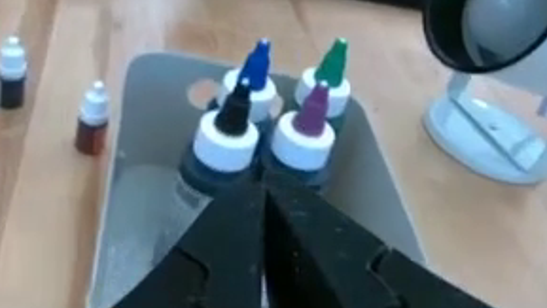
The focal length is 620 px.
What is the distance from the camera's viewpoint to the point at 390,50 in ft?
2.050

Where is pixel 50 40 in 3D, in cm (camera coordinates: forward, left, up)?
(46.2, 17.7, 8.9)

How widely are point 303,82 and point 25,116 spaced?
7.43 inches

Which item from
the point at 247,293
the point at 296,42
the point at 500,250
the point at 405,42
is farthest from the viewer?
the point at 405,42

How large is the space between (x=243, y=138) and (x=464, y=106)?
31.9 cm

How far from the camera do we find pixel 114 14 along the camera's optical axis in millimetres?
523

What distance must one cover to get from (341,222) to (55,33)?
444 mm

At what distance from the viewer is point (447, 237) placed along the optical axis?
0.425 m

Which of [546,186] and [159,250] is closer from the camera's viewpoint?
[159,250]

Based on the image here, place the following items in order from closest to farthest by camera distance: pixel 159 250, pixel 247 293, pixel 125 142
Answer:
pixel 247 293
pixel 159 250
pixel 125 142

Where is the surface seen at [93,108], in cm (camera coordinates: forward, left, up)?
(36.0, 10.9, 2.7)

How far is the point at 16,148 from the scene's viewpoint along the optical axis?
364 mm

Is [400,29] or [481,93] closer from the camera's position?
[481,93]

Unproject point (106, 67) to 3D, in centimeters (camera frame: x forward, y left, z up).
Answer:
(45.8, 12.9, 6.7)

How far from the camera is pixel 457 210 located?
17.73 inches

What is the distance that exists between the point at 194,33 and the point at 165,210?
0.744ft

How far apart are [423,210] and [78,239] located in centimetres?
23.5

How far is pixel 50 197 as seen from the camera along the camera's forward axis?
0.342m

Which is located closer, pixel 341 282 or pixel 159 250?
pixel 341 282

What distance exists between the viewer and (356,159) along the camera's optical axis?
35.6cm

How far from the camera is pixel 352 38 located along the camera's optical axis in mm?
620

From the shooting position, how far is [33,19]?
479 mm

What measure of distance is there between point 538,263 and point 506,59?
13.8 cm
